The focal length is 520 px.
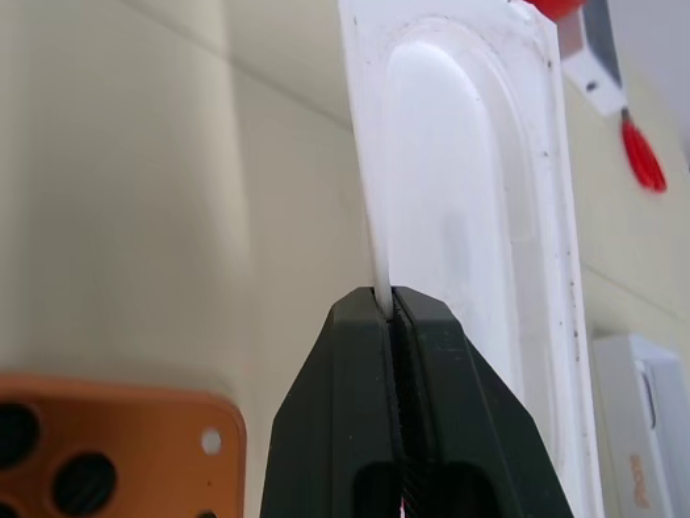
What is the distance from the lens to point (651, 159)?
60.4cm

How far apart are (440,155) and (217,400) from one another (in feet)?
0.321

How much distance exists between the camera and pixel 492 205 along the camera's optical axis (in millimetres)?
160

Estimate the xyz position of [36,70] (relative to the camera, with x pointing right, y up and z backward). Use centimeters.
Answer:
(-9.7, 6.0, -15.9)

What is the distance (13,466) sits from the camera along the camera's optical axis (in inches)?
4.53

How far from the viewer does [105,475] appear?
128 millimetres

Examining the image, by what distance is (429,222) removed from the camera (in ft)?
0.458

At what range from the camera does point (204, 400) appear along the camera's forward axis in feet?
0.500

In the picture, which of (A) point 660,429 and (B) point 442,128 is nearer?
(B) point 442,128

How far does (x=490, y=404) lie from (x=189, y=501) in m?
0.108

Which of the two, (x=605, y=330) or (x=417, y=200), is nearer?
(x=417, y=200)

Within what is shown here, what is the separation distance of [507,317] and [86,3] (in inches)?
7.02

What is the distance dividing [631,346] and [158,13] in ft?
1.174

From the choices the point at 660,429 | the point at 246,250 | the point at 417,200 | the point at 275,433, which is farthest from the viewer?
the point at 660,429

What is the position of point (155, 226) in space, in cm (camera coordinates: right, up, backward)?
(-6.3, 1.1, -17.1)

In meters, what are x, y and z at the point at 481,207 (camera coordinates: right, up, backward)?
(0.041, 0.016, -0.157)

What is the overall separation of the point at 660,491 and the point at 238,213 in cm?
31.0

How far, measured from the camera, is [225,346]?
175 mm

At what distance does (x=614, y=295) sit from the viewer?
1.394 feet

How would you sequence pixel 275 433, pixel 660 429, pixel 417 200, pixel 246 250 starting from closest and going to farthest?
pixel 275 433 < pixel 417 200 < pixel 246 250 < pixel 660 429

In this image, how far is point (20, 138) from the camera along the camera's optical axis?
150mm

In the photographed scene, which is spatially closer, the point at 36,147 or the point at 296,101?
the point at 36,147

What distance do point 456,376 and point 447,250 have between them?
0.078m
